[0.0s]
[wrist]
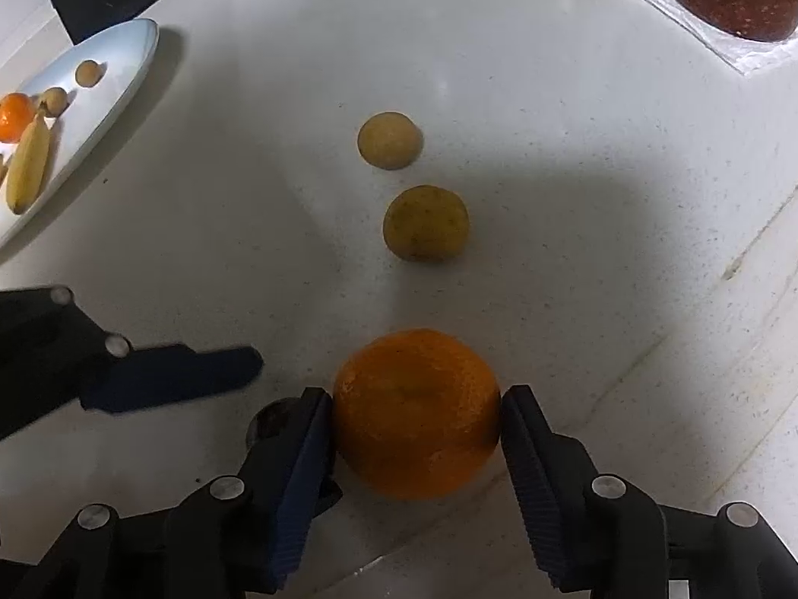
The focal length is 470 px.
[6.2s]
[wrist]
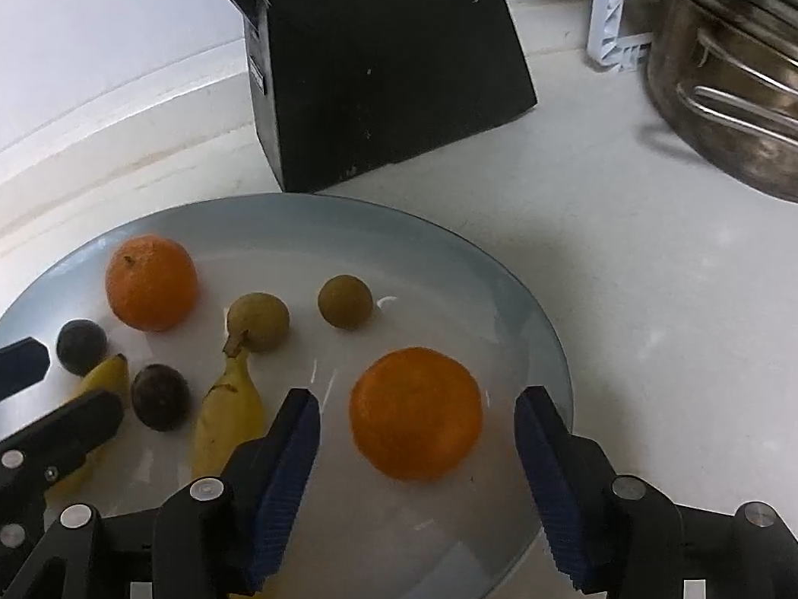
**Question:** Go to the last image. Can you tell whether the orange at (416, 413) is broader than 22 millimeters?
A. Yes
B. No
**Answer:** A

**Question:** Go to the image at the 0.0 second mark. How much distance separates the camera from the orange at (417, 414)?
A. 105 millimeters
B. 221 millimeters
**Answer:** A

